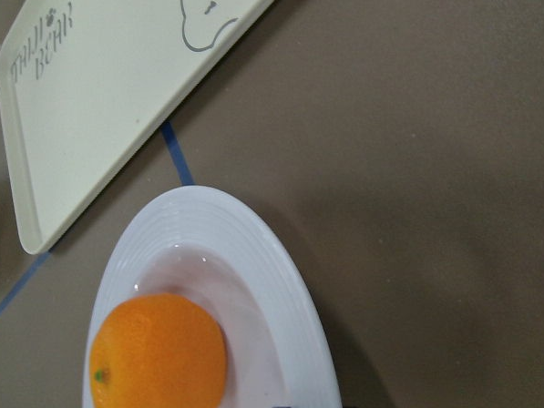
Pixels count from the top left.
Distance from camera: which is greater, the spot at pixel (33, 112) or the spot at pixel (474, 132)? Tell me briefly. -> I think the spot at pixel (33, 112).
i need the depth for the spot at pixel (55, 389)
Tell me briefly. -> Depth: 37.3 centimetres.
Would the spot at pixel (347, 256) be more than 47 centimetres from the camera in this shot? -> No
Depth check: which is nearer the camera, the spot at pixel (167, 395) or the spot at pixel (254, 5)? Tell me briefly. -> The spot at pixel (167, 395) is closest.
